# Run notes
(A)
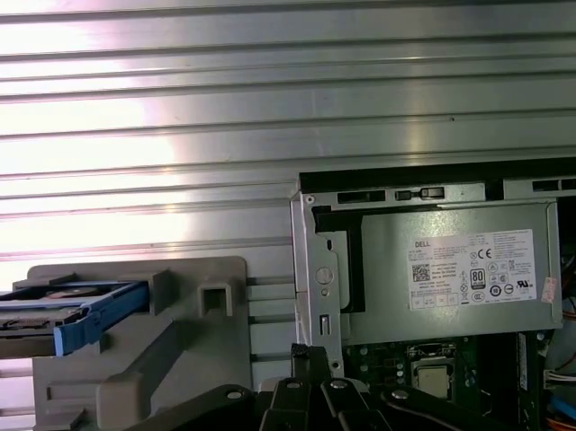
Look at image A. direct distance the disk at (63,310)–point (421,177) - 24 cm
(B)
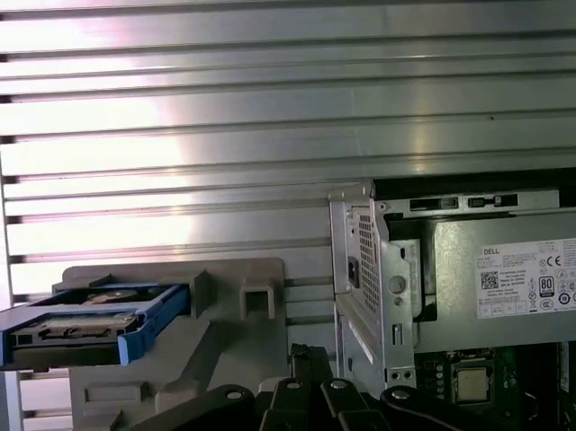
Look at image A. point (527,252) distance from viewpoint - 21 cm
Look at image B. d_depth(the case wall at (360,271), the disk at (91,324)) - 9 cm
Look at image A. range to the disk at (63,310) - 23 cm
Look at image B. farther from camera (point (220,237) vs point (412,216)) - Point (220,237)
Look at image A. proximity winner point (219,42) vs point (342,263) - Point (342,263)
